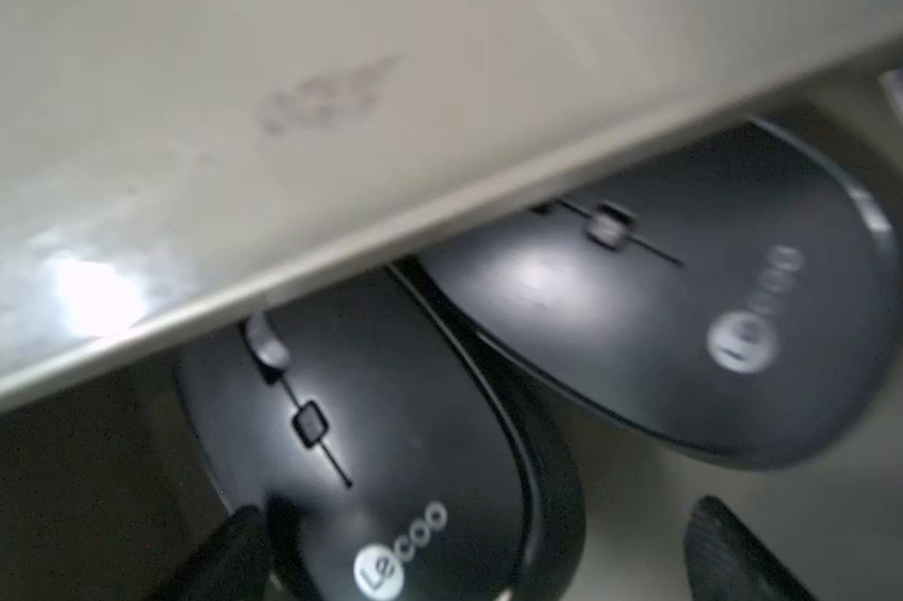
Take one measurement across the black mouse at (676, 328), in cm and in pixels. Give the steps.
Actual size: about 6.3 cm
Endpoints: (546, 380), (896, 243)
Apparent size = sqrt((896 - 546)^2 + (380 - 243)^2) = 376 px
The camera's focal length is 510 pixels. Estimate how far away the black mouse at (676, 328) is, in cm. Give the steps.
Distance = focal length * actual size / apparent size = 510 * 6.3 / 376 = 8.5 cm
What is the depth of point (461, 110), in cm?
6.0
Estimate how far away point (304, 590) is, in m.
0.091
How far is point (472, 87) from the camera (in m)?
0.060
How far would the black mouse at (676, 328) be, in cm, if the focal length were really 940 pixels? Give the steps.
Distance = focal length * actual size / apparent size = 940 * 6.3 / 376 = 15.8 cm
